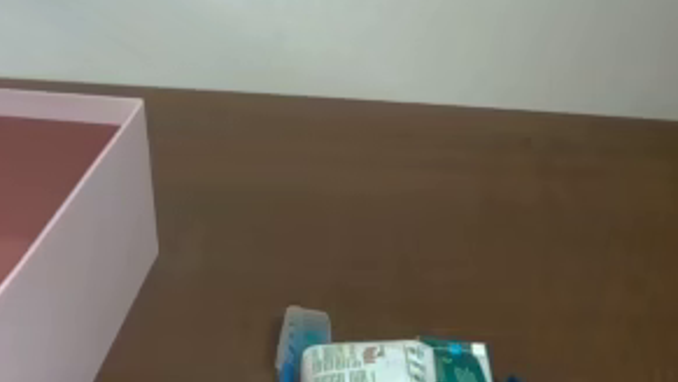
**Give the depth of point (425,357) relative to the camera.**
Around 31.6 cm

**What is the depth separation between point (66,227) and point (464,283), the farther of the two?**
Around 11.7 cm

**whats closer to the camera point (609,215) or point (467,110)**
Point (609,215)

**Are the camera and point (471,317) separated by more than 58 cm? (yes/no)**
No

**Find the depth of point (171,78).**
Around 62.9 cm

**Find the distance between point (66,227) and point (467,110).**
Around 39.2 cm

